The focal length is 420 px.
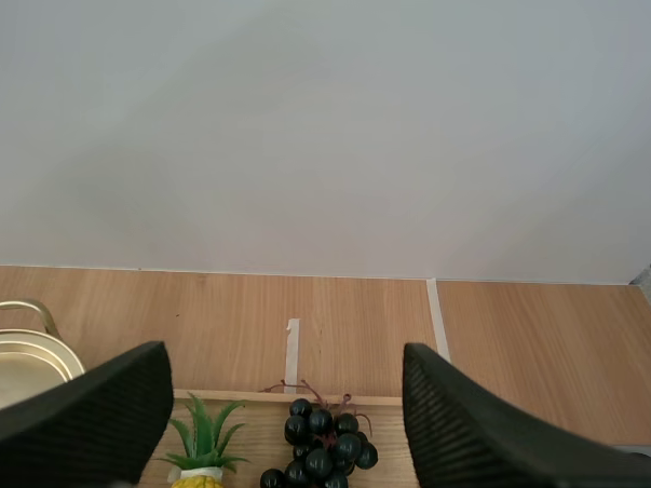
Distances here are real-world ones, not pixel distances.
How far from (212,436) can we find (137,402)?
27.5 centimetres

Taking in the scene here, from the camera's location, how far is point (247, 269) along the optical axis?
50.4 cm

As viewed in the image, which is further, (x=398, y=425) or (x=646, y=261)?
(x=646, y=261)

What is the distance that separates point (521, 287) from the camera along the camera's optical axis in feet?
1.676

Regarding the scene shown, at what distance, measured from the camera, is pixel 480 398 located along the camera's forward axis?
79 mm

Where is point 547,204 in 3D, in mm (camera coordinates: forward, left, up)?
(408, -220, 39)

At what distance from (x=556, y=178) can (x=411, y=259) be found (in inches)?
6.77

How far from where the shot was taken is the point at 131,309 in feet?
1.557

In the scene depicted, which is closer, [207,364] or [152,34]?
[152,34]

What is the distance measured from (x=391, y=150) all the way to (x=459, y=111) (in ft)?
0.206

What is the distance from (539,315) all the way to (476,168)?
0.734ft

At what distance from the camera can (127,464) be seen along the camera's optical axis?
9.2 centimetres

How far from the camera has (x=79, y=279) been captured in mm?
496

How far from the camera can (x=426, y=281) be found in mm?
513

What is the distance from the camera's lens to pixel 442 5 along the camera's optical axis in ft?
0.864

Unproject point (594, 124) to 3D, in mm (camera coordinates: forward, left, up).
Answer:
(334, -219, 97)

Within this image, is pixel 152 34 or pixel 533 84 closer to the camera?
pixel 152 34

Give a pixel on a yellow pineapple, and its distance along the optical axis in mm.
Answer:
(201, 458), 332 mm
